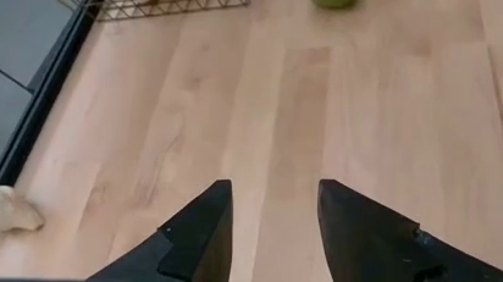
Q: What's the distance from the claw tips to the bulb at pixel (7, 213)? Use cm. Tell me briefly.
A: The distance from the fingertips to the bulb at pixel (7, 213) is 37.5 centimeters.
